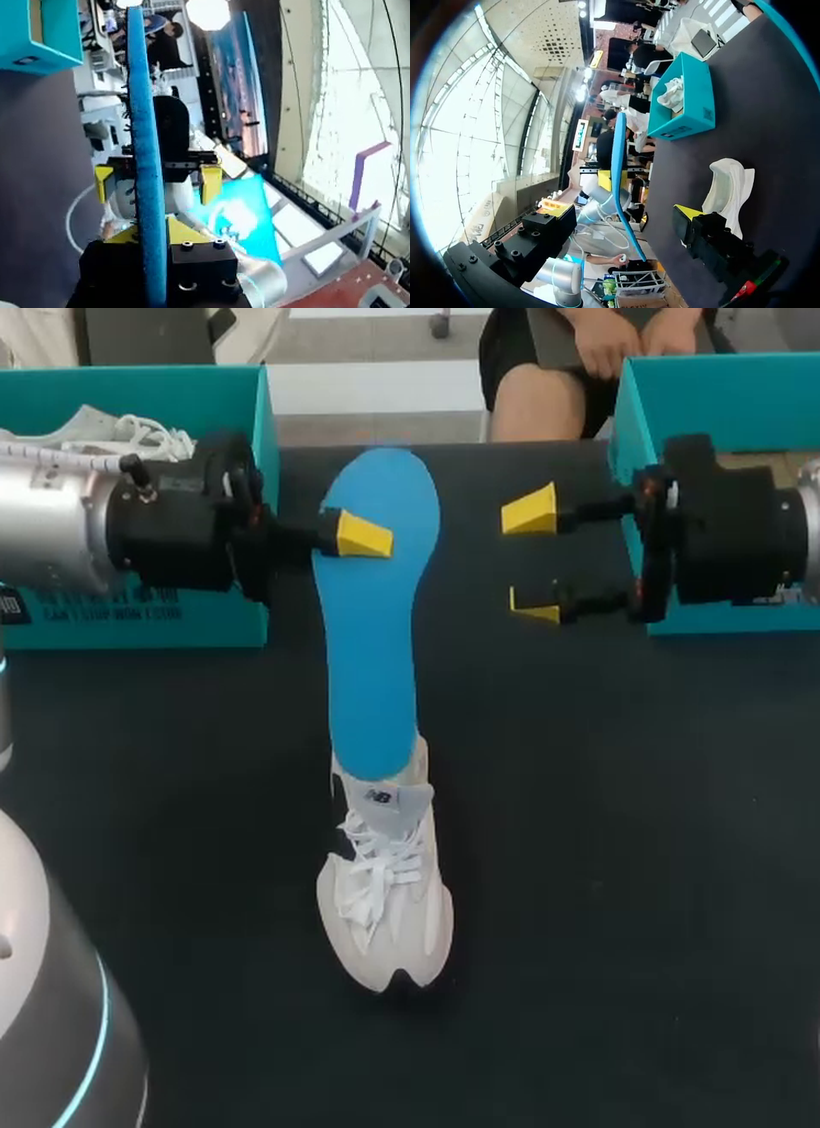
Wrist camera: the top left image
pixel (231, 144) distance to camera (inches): 284.4
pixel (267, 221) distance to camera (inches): 69.8
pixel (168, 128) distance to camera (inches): 11.4
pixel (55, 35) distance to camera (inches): 22.2
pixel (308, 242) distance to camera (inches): 80.7
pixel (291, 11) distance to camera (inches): 187.2
